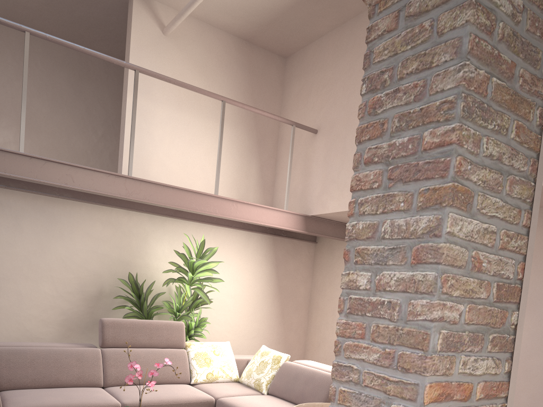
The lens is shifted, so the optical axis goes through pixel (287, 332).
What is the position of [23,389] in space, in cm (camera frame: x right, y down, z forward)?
(-203, 44, 370)

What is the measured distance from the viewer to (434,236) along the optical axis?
1312 mm

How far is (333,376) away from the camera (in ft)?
5.32

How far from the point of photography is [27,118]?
6.01 metres

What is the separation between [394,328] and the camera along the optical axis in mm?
1411

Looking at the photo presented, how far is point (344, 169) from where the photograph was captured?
5098 mm

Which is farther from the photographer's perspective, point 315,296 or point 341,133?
point 315,296

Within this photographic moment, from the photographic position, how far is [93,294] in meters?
4.97

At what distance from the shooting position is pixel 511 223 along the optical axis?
4.77ft

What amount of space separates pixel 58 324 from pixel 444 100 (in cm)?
448

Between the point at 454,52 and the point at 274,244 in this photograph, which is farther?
the point at 274,244

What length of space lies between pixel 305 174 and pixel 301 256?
1.16 metres

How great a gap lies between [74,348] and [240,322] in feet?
7.69

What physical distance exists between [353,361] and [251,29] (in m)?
5.31

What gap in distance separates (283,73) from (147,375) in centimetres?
425

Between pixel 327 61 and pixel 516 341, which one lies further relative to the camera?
pixel 327 61

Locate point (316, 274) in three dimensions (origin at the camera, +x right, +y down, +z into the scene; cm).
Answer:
(39, -78, 652)

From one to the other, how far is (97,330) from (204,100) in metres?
2.88

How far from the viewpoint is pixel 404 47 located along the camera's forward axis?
1.41m

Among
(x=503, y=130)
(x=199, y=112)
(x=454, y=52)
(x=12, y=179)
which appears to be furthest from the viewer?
(x=199, y=112)

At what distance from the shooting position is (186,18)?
5.29 metres

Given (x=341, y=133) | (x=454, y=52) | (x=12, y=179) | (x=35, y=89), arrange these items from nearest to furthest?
(x=454, y=52) < (x=12, y=179) < (x=341, y=133) < (x=35, y=89)

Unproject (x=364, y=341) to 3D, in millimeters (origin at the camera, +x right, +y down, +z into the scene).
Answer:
(241, 31, 1517)
